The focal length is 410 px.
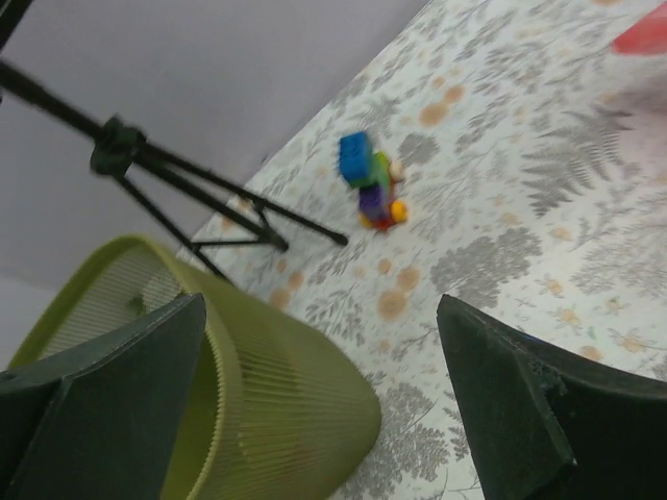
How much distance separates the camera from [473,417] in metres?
0.11

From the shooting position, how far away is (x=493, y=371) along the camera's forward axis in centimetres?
10.0

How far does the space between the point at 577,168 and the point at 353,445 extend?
1.326ft

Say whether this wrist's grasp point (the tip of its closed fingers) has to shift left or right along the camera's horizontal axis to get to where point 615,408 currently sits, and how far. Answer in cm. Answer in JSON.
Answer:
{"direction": "right", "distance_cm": 4.4}

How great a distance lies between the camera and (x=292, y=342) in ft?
1.25

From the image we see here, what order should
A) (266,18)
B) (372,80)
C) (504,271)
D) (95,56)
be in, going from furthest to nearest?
(372,80)
(266,18)
(95,56)
(504,271)

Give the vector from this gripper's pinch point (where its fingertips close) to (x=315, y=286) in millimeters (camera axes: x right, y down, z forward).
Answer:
(-13, 31, 452)

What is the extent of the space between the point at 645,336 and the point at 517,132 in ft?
0.92

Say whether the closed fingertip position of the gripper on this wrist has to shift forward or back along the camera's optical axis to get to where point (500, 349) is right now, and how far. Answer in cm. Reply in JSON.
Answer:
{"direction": "back", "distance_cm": 5.3}

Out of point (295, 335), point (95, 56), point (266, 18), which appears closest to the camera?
point (295, 335)

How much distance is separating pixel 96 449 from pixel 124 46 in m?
0.59

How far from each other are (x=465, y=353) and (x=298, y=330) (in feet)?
1.11

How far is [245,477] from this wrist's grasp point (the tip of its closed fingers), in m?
0.19

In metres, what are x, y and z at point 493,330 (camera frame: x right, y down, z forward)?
(0.043, 0.020, 0.105)

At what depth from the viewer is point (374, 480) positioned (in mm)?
469

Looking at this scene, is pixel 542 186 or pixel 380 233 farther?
pixel 380 233

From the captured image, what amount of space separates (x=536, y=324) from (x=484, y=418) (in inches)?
15.12

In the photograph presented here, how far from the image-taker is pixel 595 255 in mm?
434

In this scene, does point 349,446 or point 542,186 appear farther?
point 542,186

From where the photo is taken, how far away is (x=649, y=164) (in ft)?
1.43

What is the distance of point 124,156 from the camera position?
0.39m

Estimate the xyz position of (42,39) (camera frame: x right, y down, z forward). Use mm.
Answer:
(-337, -256, 481)

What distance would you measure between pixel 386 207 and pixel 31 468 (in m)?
0.49

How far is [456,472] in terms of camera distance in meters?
0.43

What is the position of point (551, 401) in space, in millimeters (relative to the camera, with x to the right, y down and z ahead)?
(42, 27, 75)

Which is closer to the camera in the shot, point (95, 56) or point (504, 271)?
point (504, 271)

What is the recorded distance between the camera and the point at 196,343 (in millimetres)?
141
